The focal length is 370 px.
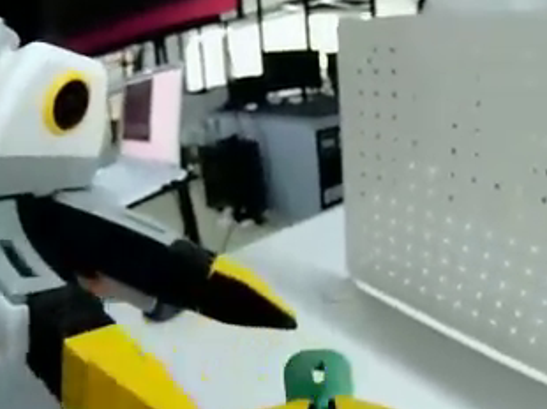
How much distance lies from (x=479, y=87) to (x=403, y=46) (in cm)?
9.7

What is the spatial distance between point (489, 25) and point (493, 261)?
0.24 meters

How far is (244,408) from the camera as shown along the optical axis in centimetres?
35.4

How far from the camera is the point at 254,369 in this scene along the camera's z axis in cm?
40.9

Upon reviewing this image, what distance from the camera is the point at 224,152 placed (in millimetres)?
2712

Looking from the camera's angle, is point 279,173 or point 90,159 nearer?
point 90,159

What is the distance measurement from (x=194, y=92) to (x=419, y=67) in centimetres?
514.7

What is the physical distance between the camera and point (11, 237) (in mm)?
112

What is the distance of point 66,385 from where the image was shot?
85 mm

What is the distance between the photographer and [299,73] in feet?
9.62

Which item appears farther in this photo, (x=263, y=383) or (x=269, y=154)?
(x=269, y=154)

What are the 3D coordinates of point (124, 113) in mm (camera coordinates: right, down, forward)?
(-414, -251, 955)

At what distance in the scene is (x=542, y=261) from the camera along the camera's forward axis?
0.28 m

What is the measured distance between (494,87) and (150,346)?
0.51m

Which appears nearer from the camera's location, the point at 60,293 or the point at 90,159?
the point at 60,293

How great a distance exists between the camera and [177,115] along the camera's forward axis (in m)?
0.78

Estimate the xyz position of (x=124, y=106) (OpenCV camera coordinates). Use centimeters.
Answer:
(-41.6, -27.1, 95.4)
